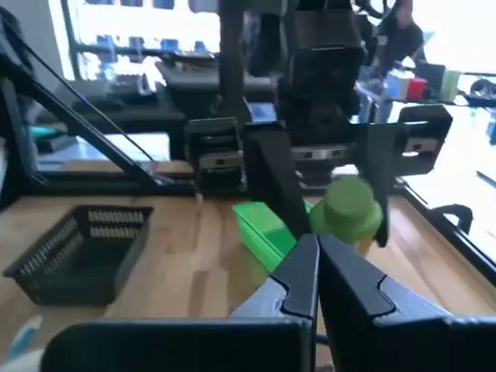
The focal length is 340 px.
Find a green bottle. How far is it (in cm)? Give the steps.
Position in the image: (346, 217)
Edge pixels: (323, 199), (380, 225)
Apparent size = sqrt((380 - 323)^2 + (225 - 199)^2) = 63 px
Actual size ≈ 3.0 cm
Depth = focal length * actual size / apparent size = 340 * 3.0 / 63 = 16.2 cm
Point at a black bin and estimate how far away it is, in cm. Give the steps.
Position in the image: (72, 269)
Edge pixels: (39, 303), (143, 207)
Apparent size = sqrt((143 - 39)^2 + (303 - 207)^2) = 142 px
Actual size ≈ 16.5 cm
Depth = focal length * actual size / apparent size = 340 * 16.5 / 142 = 39.5 cm
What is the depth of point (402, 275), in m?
0.467
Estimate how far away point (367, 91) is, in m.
2.511
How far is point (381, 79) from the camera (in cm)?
255.8
